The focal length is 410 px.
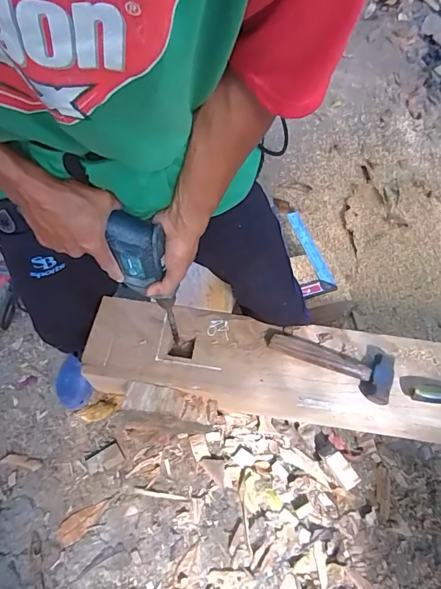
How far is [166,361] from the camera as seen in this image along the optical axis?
782 mm

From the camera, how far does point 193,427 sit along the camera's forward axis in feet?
2.618

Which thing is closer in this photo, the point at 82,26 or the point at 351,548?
the point at 82,26

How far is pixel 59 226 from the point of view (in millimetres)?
462

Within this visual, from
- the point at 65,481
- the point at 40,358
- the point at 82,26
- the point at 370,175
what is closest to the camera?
the point at 82,26

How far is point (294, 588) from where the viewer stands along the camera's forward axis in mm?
917

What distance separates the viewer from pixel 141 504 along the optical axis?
1013 mm

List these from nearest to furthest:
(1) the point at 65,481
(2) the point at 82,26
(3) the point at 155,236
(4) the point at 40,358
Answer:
1. (2) the point at 82,26
2. (3) the point at 155,236
3. (1) the point at 65,481
4. (4) the point at 40,358

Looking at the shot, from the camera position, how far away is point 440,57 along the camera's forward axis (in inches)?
66.16

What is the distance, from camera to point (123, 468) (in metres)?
1.055

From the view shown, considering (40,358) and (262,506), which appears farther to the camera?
(40,358)

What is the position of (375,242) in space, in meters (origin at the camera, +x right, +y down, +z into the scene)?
(0.508, -0.168, 1.347)

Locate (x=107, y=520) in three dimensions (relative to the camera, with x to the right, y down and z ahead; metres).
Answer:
(-0.280, 0.562, 0.998)

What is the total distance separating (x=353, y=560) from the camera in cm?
93.7

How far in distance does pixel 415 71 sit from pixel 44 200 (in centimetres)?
177.9

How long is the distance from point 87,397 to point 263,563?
608 millimetres

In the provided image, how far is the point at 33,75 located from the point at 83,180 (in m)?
0.223

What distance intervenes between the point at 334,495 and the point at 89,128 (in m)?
1.021

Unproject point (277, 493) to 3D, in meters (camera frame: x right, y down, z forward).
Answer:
(0.143, 0.505, 1.018)

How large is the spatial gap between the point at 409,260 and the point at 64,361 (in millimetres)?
1112

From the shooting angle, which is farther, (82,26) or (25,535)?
(25,535)

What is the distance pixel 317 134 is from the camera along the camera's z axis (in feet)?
5.134

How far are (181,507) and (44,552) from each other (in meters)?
0.340
